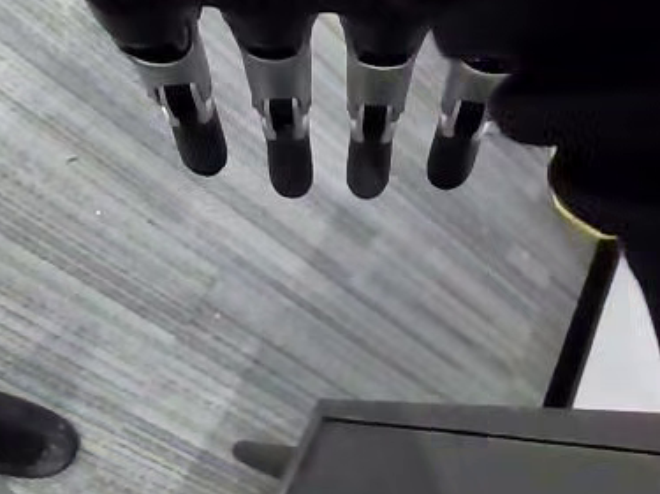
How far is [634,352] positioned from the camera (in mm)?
765

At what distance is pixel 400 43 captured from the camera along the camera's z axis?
0.335ft

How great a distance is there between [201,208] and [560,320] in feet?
2.031

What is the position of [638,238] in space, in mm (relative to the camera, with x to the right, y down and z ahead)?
(39, -1, 63)

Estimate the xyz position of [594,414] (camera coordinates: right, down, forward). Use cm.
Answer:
(11.4, 7.2, 21.5)

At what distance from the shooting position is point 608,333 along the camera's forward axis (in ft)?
2.672

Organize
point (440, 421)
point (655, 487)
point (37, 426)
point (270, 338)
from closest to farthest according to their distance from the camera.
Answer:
1. point (655, 487)
2. point (440, 421)
3. point (37, 426)
4. point (270, 338)

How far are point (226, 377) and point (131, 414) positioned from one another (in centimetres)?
10.4

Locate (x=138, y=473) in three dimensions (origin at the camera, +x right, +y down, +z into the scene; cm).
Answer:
(-20.2, 24.2, 58.1)

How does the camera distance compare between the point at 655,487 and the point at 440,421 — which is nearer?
the point at 655,487

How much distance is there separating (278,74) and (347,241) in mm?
584

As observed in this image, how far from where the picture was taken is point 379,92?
149mm

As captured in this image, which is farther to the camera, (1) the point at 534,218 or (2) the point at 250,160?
(1) the point at 534,218

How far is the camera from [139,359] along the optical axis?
1.977ft

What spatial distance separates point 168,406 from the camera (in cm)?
60.4

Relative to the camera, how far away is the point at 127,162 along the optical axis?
635mm

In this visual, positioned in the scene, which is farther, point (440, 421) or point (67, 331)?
point (67, 331)

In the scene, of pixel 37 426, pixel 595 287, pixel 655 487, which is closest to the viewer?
pixel 655 487

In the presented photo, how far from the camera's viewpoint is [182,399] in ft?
2.002

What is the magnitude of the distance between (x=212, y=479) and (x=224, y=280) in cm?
22.8

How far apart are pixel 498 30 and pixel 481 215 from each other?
2.660 feet

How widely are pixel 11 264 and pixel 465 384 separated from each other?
591 mm

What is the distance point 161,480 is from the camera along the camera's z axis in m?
0.588
